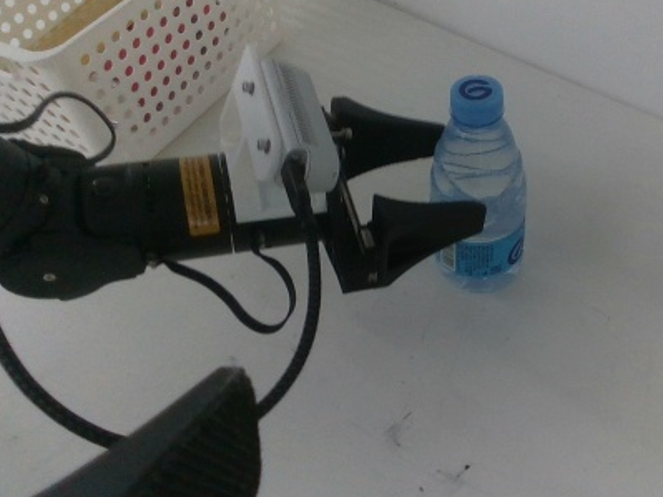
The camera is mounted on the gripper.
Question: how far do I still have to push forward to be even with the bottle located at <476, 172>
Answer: ~33.6 centimeters

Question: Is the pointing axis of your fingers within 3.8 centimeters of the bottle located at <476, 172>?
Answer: nope

